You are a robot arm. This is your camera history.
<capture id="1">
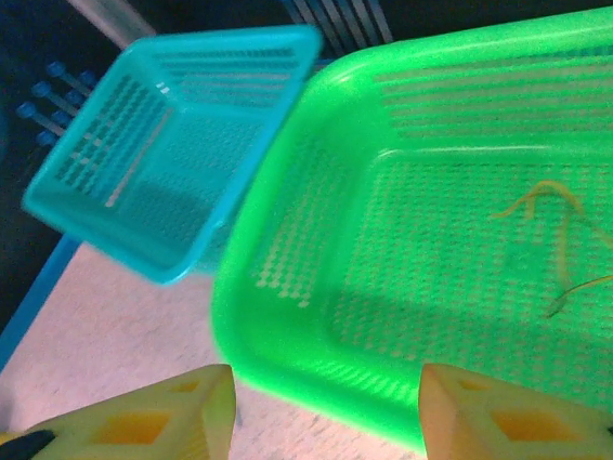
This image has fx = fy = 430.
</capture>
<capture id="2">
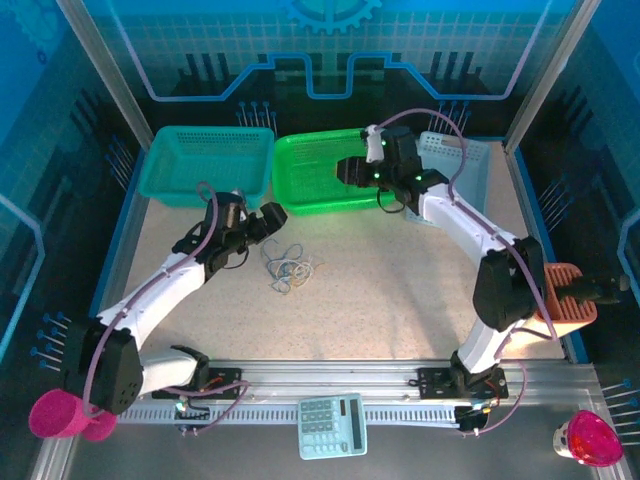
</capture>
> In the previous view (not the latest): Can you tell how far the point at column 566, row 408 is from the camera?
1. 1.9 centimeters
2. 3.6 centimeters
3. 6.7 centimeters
3
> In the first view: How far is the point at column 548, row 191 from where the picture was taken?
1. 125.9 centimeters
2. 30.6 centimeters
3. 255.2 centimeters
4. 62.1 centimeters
2
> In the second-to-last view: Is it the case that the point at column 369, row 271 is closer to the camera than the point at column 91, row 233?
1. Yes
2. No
1
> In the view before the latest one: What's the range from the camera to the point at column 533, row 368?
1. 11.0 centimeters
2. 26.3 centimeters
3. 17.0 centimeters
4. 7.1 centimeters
2
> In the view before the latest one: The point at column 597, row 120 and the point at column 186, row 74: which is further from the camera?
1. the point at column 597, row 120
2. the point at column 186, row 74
2
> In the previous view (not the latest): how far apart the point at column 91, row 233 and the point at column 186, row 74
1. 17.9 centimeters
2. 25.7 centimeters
2
